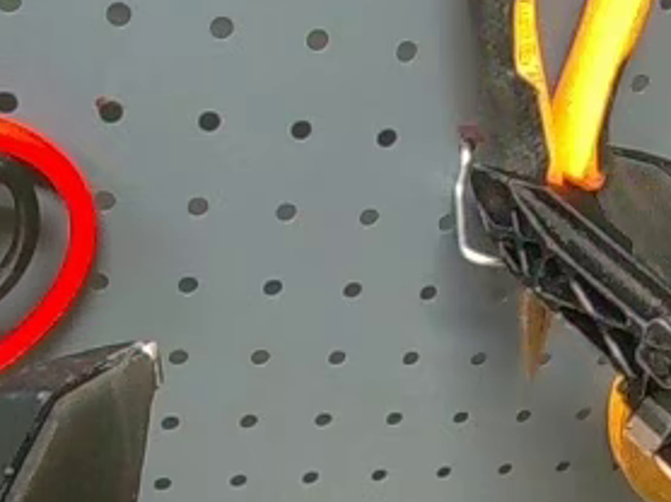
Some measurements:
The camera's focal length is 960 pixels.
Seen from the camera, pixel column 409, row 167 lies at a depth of 29.0 cm.
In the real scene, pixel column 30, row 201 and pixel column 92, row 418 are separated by 17.1 cm, point to point.
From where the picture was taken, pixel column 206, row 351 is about 30.3 cm away.
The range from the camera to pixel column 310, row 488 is 34.3 cm.
